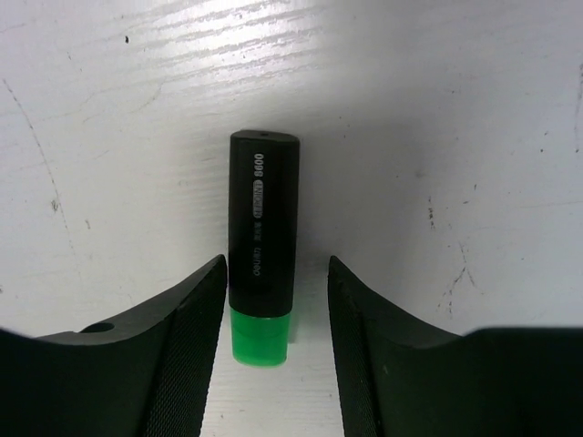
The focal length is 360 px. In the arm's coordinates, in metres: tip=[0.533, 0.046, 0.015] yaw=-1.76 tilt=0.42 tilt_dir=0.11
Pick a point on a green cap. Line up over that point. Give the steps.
Green cap: at (260, 337)
Going straight down, the gripper lands at: (276, 263)
Gap right in the picture: about -0.003 m
Gap up in the picture: about -0.021 m
Picture right, in the arm's axes = (cos(yaw), sin(yaw)) = (cos(-1.76), sin(-1.76)) = (-0.188, -0.982)
Picture up, in the arm's axes = (-sin(yaw), cos(yaw)) = (0.982, -0.188)
Move = gap right * picture right + gap up * picture up = -0.003 * (-0.188, -0.982) + (-0.021) * (0.982, -0.188) = (-0.020, 0.007) m
New position = tip + move = (0.533, 0.046) + (-0.020, 0.007) = (0.513, 0.053) m
Distance to move = sqrt((-0.020)^2 + 0.007^2) = 0.021 m
Already lined up (within 0.02 m)? 0.021 >= 0.02, so no
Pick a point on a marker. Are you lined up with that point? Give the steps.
Marker: at (264, 172)
Going straight down, the gripper lands at: (276, 263)
Gap right in the picture: about -0.001 m
Gap up in the picture: about 0.046 m
Picture right, in the arm's axes = (cos(yaw), sin(yaw)) = (cos(-1.76), sin(-1.76)) = (-0.188, -0.982)
Picture up, in the arm's axes = (-sin(yaw), cos(yaw)) = (0.982, -0.188)
Move = gap right * picture right + gap up * picture up = -0.001 * (-0.188, -0.982) + 0.046 * (0.982, -0.188) = (0.045, -0.008) m
New position = tip + move = (0.533, 0.046) + (0.045, -0.008) = (0.578, 0.038) m
Distance to move = sqrt(0.045^2 + (-0.008)^2) = 0.046 m
Lined up (within 0.02 m)? 0.046 >= 0.02, so no
